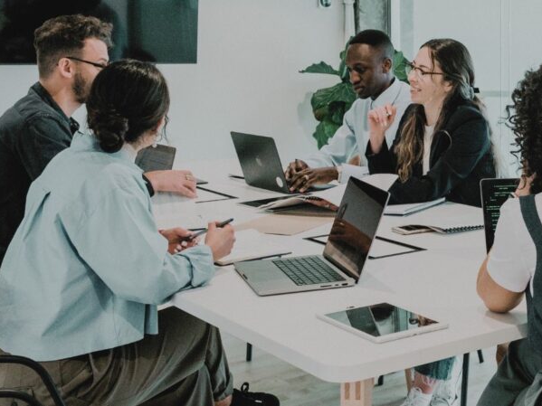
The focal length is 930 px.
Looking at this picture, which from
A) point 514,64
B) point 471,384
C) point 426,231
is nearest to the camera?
point 426,231

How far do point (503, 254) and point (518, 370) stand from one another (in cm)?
38

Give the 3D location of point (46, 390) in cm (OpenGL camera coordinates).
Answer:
(-51, -43, -213)

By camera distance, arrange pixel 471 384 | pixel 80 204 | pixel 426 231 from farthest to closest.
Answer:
pixel 471 384
pixel 426 231
pixel 80 204

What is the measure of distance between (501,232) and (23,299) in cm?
111

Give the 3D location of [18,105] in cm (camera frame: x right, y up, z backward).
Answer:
(-80, 31, -295)

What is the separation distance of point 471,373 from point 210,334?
5.31 ft

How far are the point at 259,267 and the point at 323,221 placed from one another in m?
0.70

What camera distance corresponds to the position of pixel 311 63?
18.9 feet

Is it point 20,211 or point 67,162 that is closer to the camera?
point 67,162

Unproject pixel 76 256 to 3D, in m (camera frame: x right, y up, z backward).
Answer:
(-0.45, -0.12, -2.16)

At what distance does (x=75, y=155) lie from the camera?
2.21 meters

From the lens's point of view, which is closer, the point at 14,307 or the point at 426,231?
the point at 14,307

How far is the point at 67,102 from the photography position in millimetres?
3081

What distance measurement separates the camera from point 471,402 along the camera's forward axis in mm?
3364

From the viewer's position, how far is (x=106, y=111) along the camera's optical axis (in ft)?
7.23

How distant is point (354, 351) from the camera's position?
1.72m

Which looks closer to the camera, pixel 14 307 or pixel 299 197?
pixel 14 307

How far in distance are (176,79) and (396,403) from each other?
2585mm

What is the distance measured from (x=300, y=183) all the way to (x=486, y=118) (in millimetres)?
788

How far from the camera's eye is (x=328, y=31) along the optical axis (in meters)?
5.81

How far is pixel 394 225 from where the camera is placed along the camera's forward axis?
2.93 metres

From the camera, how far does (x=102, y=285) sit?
7.16ft
